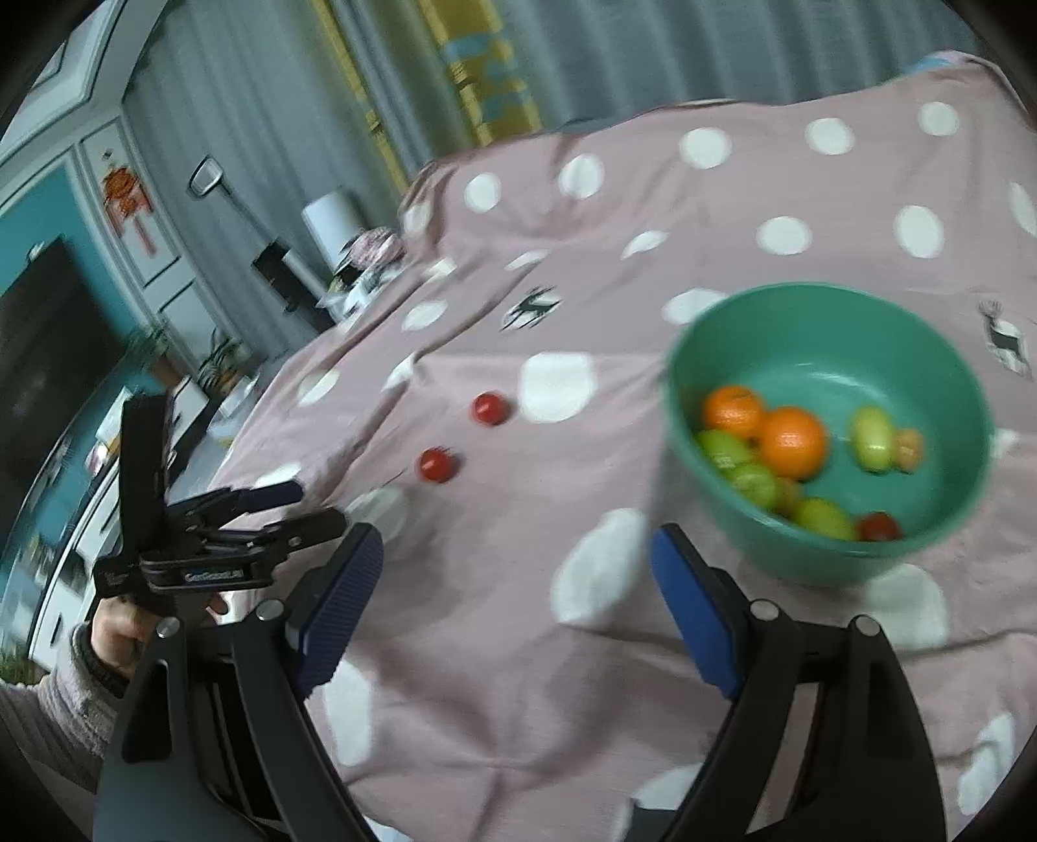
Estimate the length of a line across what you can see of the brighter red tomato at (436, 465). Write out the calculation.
True size ≈ 3.3 cm
Edges: (417, 465), (457, 465)
Size in the image = 457 - 417 = 40 px
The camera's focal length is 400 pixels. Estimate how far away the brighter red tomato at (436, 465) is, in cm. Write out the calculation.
Depth = focal length × true size / size in the image = 400 × 3.3 / 40 = 33.0 cm
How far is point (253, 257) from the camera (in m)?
1.516
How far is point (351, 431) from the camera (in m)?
0.359
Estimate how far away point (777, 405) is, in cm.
24.2
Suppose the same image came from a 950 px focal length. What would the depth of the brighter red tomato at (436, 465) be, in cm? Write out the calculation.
Depth = focal length × true size / size in the image = 950 × 3.3 / 40 = 78.4 cm
